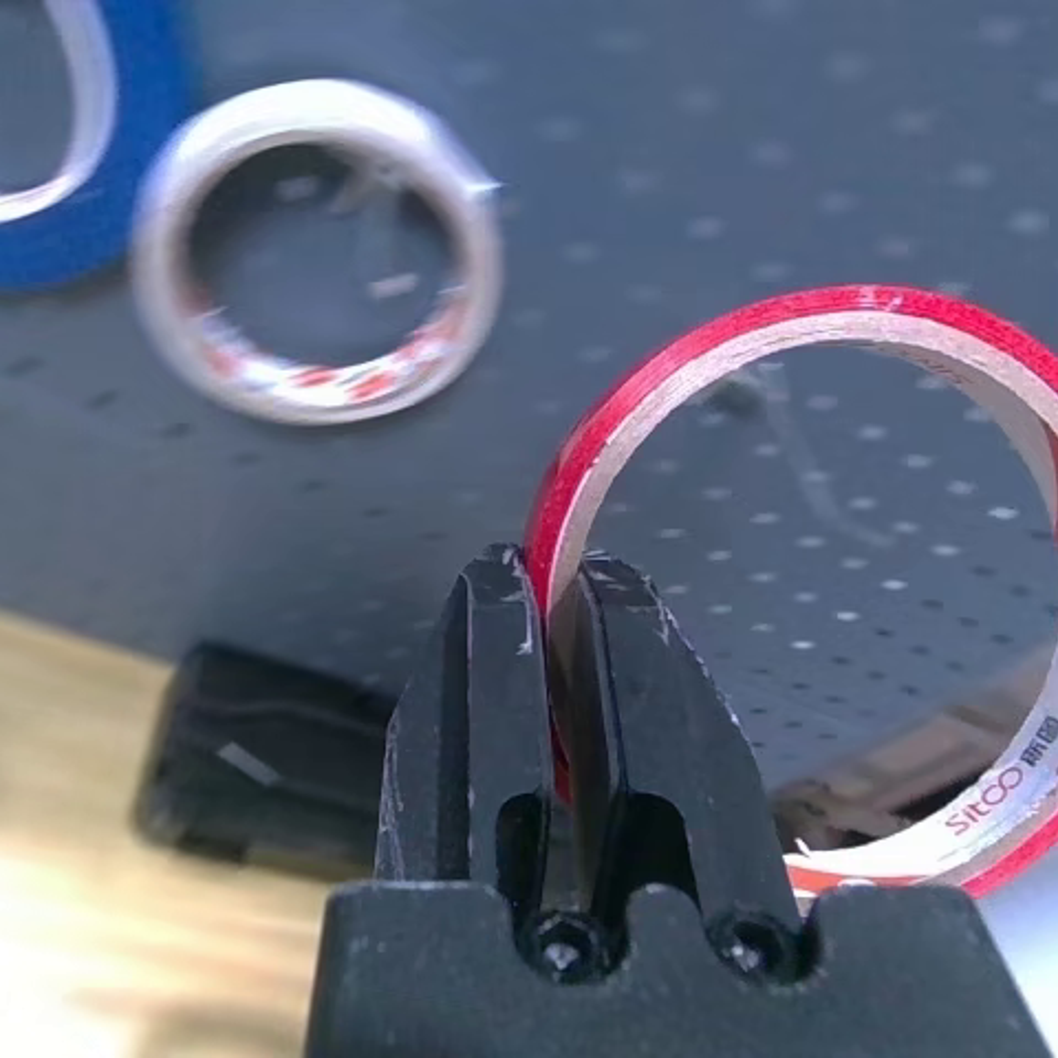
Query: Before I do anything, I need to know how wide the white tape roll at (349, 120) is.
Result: 92 millimeters
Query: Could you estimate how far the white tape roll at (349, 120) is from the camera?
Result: 197 millimeters
